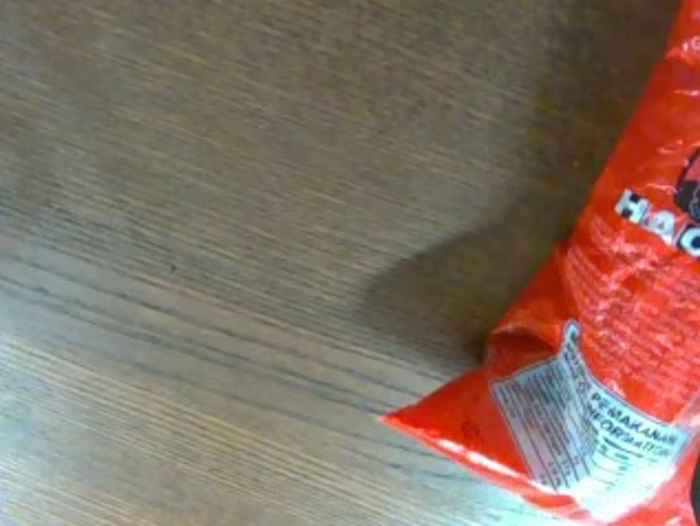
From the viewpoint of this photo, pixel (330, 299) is 20.4 cm away.
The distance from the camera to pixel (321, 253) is 19.9 cm.
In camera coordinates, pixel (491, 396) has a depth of 17.8 cm.
